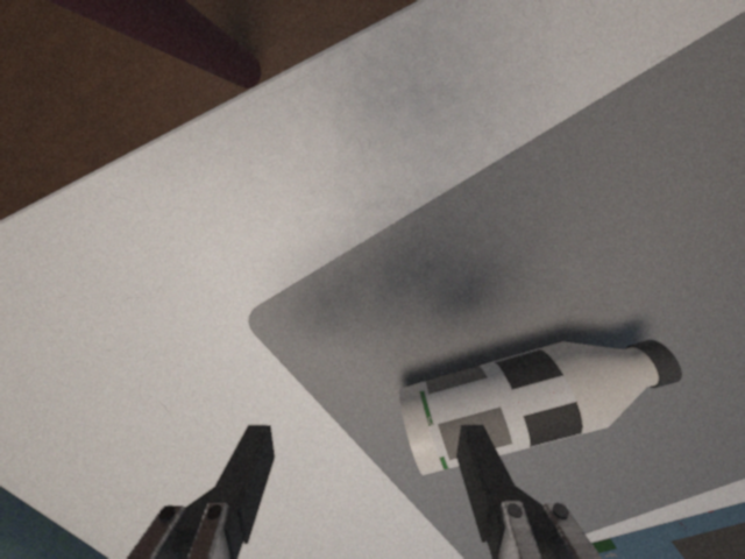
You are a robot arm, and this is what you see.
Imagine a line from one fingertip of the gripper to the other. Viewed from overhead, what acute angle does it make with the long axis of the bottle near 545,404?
approximately 20°

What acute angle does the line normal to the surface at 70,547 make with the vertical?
approximately 90°

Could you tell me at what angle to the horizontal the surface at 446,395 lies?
approximately 80°

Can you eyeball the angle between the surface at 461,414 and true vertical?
approximately 38°

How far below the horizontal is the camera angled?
approximately 66°

